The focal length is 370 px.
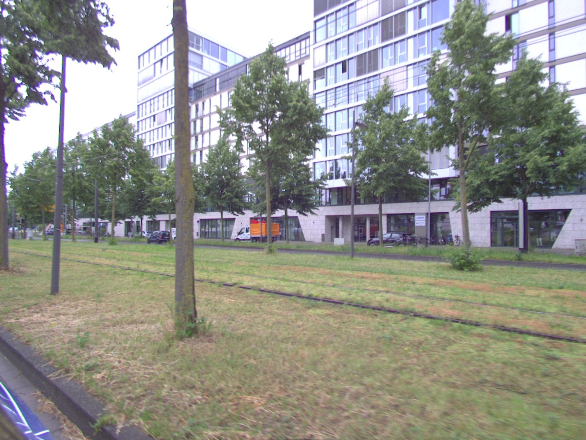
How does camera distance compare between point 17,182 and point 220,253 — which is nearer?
point 220,253

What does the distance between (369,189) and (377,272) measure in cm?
1495

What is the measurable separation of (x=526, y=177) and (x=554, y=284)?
53.1 ft

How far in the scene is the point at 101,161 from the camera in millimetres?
31205

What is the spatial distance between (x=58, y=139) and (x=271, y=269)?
6607mm

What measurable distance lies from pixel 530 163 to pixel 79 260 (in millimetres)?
22031

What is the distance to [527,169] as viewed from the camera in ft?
74.1

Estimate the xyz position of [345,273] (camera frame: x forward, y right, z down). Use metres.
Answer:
(10.75, 1.54, 1.53)

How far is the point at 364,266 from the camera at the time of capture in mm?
13365

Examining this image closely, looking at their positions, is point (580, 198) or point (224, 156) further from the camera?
point (224, 156)

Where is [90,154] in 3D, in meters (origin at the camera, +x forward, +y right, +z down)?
(32.43, -17.69, -5.58)

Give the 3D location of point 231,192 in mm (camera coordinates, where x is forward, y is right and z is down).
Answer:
(39412, -6574, -2849)

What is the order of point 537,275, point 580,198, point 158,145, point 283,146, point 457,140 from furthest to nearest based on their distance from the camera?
1. point 158,145
2. point 580,198
3. point 283,146
4. point 457,140
5. point 537,275

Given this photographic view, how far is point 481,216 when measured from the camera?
3526cm

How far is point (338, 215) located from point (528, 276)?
38.1 metres

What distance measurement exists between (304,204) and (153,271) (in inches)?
907

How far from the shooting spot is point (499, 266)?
12448 mm

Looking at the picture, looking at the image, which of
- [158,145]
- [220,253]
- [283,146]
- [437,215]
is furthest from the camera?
[158,145]

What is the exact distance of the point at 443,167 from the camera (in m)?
35.7

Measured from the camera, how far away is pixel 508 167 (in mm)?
22765

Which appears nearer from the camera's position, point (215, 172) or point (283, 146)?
point (283, 146)

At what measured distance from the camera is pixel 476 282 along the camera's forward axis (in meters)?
8.68

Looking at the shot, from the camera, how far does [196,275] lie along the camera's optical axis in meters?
10.4
